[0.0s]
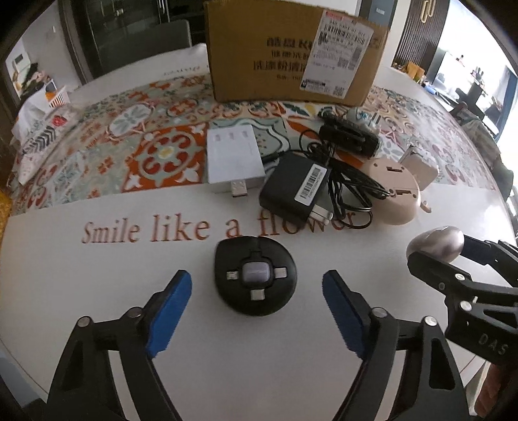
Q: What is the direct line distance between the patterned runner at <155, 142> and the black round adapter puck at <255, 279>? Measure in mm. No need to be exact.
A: 202 millimetres
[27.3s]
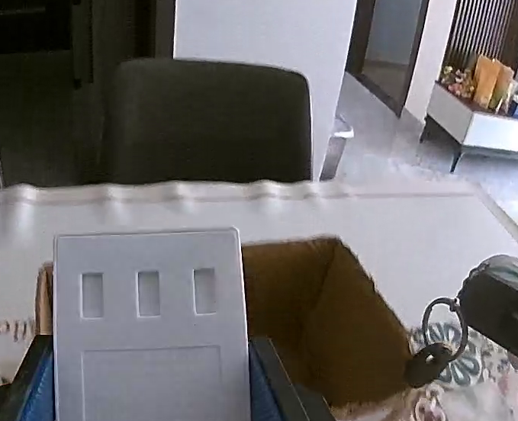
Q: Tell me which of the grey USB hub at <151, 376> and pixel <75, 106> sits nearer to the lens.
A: the grey USB hub at <151, 376>
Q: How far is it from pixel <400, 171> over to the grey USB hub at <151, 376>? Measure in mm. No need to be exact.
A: 2517 millimetres
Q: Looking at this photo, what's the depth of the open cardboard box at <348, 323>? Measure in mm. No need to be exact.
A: 373 millimetres
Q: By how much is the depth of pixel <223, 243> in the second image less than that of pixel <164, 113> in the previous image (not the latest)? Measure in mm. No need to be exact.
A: 120 millimetres
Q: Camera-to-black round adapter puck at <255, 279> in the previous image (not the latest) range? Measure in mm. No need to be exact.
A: 118 millimetres
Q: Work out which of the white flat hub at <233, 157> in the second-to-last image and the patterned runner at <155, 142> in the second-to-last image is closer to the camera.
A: the white flat hub
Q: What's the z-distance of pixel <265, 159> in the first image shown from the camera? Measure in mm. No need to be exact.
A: 191 millimetres
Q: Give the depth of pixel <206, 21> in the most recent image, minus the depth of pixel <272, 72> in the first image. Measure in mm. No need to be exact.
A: 1150 millimetres
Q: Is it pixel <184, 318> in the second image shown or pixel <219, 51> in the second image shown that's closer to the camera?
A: pixel <184, 318> in the second image shown
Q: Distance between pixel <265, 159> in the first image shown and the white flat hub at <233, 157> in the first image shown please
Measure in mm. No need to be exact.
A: 34 millimetres
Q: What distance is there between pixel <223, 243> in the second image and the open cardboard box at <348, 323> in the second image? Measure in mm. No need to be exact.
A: 280 millimetres
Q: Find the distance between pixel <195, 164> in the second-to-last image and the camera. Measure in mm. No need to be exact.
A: 193 millimetres
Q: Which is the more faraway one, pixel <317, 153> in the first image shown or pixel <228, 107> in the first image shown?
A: pixel <228, 107> in the first image shown
